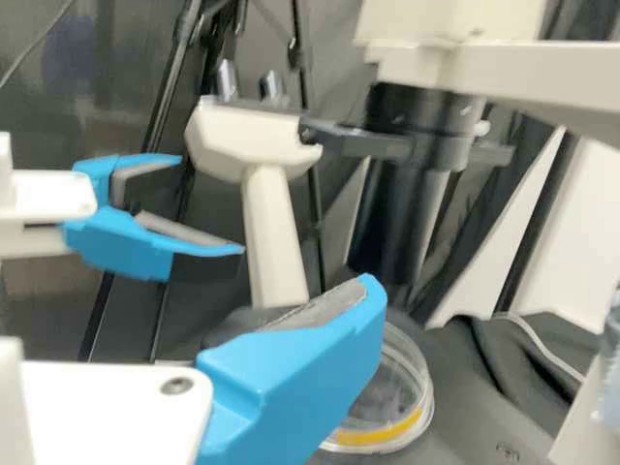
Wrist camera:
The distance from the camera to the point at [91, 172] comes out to 13.1 inches.
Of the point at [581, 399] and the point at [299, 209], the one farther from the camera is the point at [299, 209].
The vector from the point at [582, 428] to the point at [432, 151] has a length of 5.1 inches.
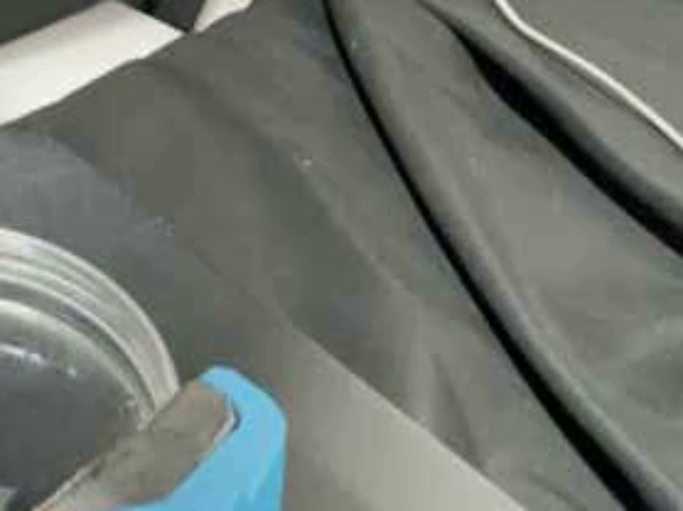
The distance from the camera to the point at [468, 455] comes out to 18.0 inches.
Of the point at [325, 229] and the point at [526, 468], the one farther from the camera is the point at [325, 229].
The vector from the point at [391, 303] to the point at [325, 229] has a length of 2.3 inches.
